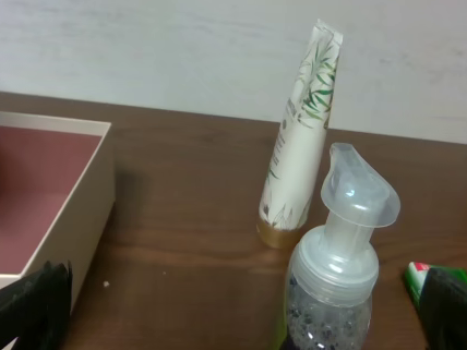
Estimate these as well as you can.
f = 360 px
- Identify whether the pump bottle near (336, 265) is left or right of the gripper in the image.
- Going by the photo, right.
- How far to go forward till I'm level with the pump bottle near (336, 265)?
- 6.0 cm along the approach axis.
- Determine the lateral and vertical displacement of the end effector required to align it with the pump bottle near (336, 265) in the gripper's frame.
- Shift 4.3 cm to the right and 4.0 cm down.
